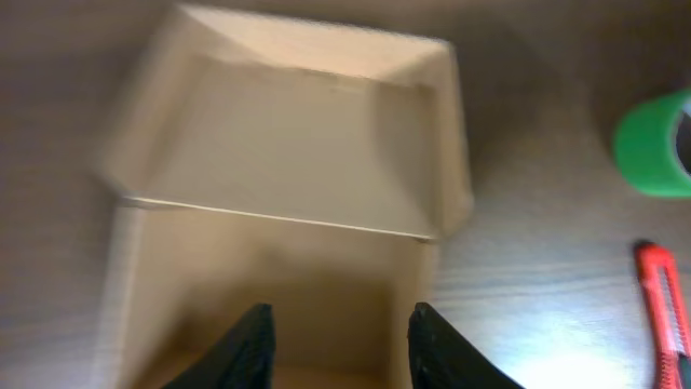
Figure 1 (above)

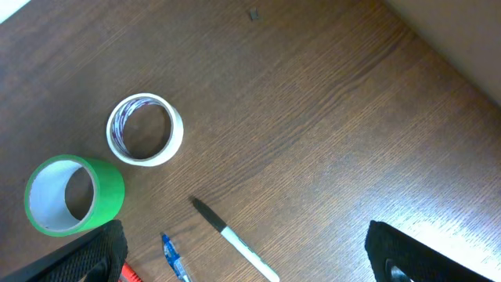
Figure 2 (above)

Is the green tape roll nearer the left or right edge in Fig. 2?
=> left
